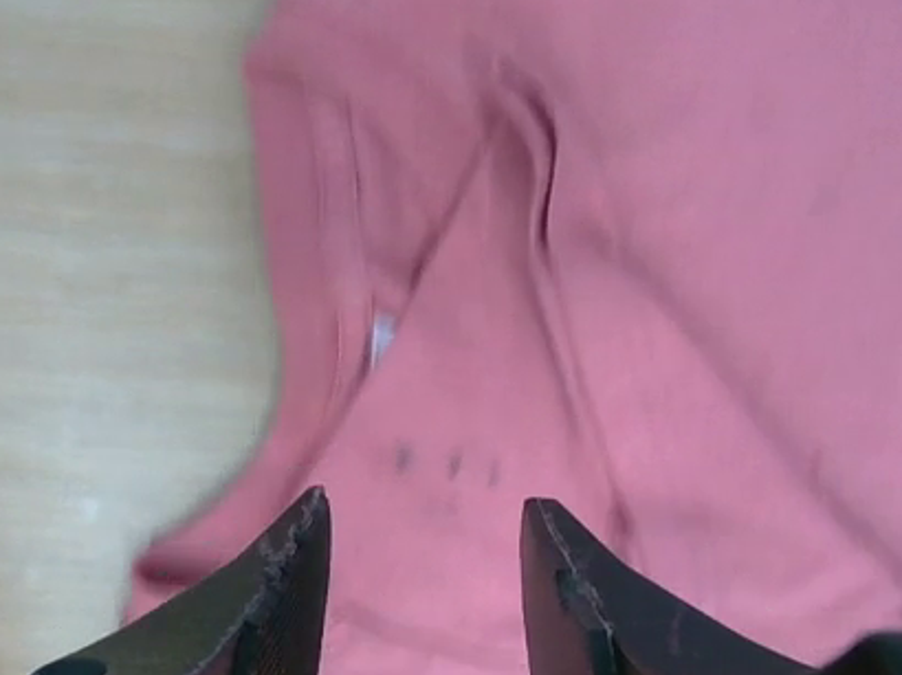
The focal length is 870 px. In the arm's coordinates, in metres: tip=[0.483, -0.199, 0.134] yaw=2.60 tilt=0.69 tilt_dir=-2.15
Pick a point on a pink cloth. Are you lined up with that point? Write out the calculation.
Pink cloth: at (735, 185)
Going straight down, the gripper lands at: (423, 396)
Error right in the image ≈ 0.091 m
Error up in the image ≈ 0.062 m
Image right, in the arm's axes = (cos(yaw), sin(yaw)) = (cos(2.60), sin(2.60)) = (-0.857, 0.516)
Image up, in the arm's axes = (-sin(yaw), cos(yaw)) = (-0.516, -0.857)
Move = error right × image right + error up × image up = 0.091 × (-0.857, 0.516) + 0.062 × (-0.516, -0.857) = (-0.110, -0.006) m
Target = tip + move = (0.483, -0.199) + (-0.110, -0.006) = (0.373, -0.205) m
Length of the move = √((-0.110)² + (-0.006)²) = 0.110 m
Lined up (within 0.02 m)? 0.110 ≥ 0.02, so no
